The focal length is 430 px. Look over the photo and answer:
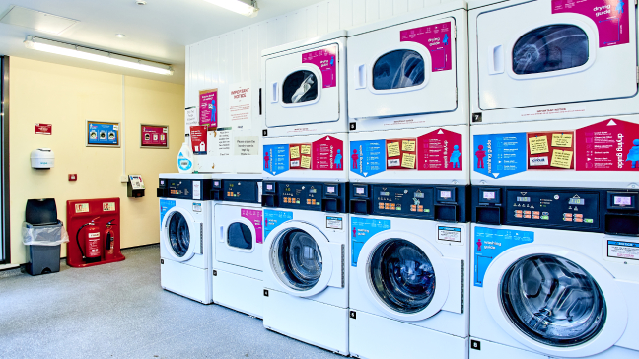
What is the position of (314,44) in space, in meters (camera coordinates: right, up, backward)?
(-0.05, 0.92, -3.06)

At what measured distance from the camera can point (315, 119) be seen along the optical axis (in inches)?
120

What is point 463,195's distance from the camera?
2397mm

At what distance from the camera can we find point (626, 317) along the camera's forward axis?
1944 millimetres

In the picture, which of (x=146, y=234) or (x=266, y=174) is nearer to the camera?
(x=266, y=174)

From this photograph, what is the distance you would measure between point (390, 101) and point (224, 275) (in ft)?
7.28

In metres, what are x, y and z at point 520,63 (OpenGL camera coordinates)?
(1.01, 0.58, -2.32)

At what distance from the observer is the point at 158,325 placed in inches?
132

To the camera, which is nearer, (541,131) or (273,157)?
(541,131)

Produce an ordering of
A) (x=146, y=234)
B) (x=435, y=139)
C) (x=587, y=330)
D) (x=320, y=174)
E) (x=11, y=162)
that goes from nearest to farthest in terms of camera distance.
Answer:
1. (x=587, y=330)
2. (x=435, y=139)
3. (x=320, y=174)
4. (x=11, y=162)
5. (x=146, y=234)

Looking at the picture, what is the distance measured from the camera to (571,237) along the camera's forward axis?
209 cm

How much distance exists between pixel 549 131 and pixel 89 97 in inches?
232

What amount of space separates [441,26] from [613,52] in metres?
0.83

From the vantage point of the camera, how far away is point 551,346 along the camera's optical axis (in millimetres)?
2103

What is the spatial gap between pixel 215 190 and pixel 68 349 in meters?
1.73

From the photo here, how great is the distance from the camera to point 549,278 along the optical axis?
2.27 meters

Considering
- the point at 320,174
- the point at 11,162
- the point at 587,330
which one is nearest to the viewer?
the point at 587,330

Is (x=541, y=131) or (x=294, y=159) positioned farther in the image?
(x=294, y=159)

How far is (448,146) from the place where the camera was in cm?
247

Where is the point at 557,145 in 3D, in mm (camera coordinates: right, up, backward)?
(1134, 154, -2172)

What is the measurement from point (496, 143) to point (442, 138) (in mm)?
286

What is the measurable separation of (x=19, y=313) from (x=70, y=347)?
1148mm

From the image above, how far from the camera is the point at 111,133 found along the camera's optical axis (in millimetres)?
6243
